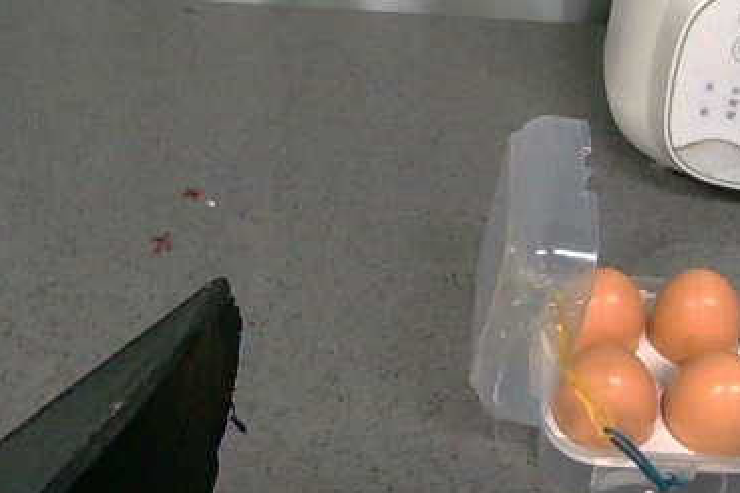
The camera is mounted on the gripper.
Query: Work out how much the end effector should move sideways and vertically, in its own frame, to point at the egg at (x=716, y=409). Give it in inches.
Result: right: 3.1 inches, down: 7.0 inches
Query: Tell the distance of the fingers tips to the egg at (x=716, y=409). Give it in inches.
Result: 9.4 inches
